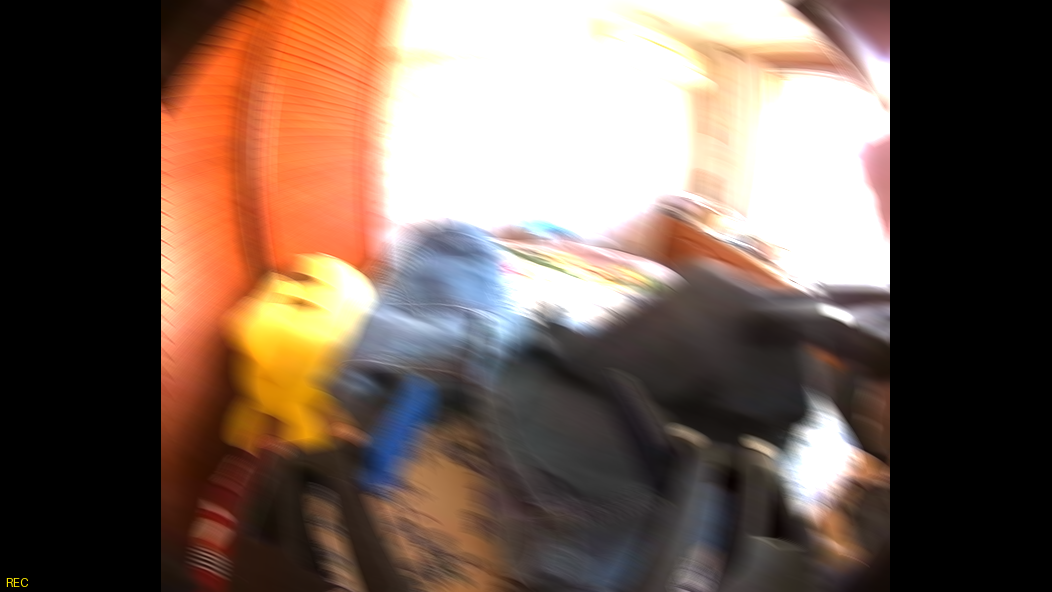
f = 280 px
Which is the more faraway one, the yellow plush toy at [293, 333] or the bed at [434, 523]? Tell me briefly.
The yellow plush toy lies farther out.
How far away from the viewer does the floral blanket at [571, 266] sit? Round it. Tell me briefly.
The camera is 125 cm from the floral blanket at [571, 266].
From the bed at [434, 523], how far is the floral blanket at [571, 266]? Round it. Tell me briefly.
Around 119 cm.
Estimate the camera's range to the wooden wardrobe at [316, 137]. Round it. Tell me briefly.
53 cm.
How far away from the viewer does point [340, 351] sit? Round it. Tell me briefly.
19 cm.
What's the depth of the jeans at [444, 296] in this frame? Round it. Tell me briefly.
Depth: 27 cm.
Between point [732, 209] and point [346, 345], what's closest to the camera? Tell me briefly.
Point [346, 345] is closer.
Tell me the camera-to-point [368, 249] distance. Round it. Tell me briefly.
Looks like 104 cm.
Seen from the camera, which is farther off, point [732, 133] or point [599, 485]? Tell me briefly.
Point [732, 133], it's more distant.
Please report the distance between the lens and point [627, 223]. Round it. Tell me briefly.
Point [627, 223] sits about 202 cm away.
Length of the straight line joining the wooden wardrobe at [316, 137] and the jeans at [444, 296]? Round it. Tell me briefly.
approx 73 cm
